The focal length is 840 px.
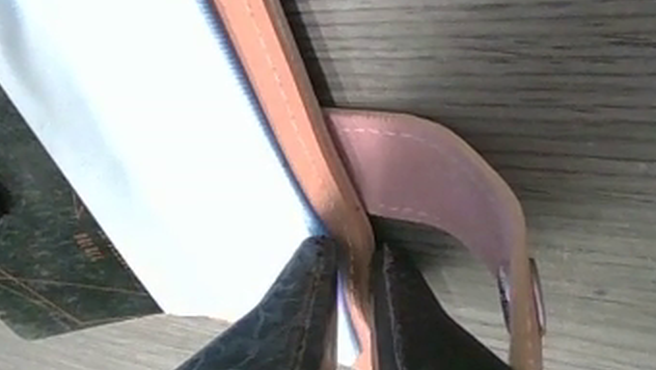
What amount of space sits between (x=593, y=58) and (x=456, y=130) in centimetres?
2.6

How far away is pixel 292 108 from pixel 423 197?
0.025 m

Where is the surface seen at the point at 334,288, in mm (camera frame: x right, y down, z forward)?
(1, 15, 126)

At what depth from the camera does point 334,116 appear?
0.423 ft

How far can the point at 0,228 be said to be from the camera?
0.184 metres

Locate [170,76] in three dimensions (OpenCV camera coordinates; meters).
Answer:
(-0.025, -0.017, 0.132)

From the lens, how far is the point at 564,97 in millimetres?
106

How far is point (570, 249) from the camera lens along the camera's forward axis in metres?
0.126

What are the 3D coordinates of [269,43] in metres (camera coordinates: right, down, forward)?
(-0.008, -0.020, 0.119)

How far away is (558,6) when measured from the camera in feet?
0.319

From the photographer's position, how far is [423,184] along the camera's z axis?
0.128 meters

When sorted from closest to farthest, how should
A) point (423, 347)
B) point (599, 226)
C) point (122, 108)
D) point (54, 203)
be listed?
1. point (423, 347)
2. point (599, 226)
3. point (122, 108)
4. point (54, 203)

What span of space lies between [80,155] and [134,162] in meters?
0.013

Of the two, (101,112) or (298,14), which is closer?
(298,14)

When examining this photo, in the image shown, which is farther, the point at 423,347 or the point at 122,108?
the point at 122,108

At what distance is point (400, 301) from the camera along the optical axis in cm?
10.8

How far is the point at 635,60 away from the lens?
0.318ft

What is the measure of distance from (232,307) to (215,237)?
0.87 inches

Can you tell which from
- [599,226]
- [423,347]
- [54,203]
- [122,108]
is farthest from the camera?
[54,203]

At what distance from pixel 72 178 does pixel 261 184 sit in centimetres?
4.6

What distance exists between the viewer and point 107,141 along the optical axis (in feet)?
0.501

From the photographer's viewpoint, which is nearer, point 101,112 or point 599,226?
point 599,226
